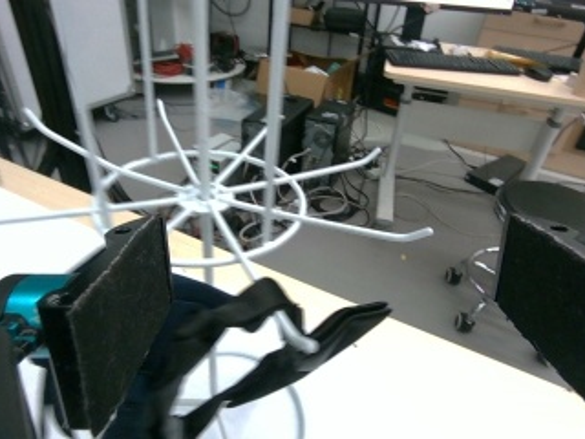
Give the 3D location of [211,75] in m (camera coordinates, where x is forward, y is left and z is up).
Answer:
(2.759, 0.568, 1.001)

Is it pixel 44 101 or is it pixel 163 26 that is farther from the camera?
pixel 163 26

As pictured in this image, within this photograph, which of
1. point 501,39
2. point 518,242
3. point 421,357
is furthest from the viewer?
point 501,39

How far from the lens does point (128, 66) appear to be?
2.45 m

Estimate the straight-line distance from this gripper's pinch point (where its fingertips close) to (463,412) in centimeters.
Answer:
29.8

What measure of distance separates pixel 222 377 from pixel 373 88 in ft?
8.76

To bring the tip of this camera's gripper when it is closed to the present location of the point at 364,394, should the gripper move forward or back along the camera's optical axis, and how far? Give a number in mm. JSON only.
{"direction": "forward", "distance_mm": 224}

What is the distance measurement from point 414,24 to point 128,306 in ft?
5.64

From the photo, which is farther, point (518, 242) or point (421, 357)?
point (421, 357)

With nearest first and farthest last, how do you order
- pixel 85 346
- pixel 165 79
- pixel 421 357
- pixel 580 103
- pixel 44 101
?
pixel 85 346, pixel 421 357, pixel 580 103, pixel 44 101, pixel 165 79

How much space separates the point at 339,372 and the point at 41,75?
51.71 inches

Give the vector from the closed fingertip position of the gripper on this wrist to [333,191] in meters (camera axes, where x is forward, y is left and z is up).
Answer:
(1.771, -0.186, 0.142)

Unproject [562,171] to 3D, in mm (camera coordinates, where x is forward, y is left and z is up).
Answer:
(2185, -1491, 268)

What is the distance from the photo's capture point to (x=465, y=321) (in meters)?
1.24

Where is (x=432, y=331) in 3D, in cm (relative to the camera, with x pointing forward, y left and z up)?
(124.1, -43.8, -35.2)

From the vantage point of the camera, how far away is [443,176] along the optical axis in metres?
2.10

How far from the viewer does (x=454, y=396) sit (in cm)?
34.3

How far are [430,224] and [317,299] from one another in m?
1.39

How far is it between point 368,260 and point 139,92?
2.08 meters

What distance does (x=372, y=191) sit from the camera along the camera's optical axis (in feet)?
6.32

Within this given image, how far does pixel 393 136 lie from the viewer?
1.72 metres

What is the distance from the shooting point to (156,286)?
91mm

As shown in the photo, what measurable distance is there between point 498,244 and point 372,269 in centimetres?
58.8

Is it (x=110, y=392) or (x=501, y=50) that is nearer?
(x=110, y=392)

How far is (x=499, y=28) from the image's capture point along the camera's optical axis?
2004 mm

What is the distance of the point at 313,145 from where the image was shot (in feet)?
5.70

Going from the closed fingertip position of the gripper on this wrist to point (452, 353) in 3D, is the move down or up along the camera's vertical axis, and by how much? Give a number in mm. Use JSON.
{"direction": "down", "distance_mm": 123}
